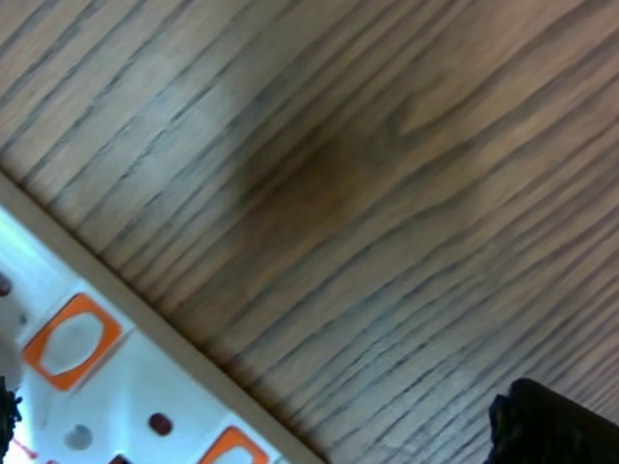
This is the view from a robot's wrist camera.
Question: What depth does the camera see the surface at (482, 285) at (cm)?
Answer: roughly 16.1 cm

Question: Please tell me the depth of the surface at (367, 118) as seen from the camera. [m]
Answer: roughly 0.148 m

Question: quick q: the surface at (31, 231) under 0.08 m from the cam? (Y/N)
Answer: N

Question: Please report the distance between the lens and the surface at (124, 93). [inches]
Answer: roughly 5.4 in

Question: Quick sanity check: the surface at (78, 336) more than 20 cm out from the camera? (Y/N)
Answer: N

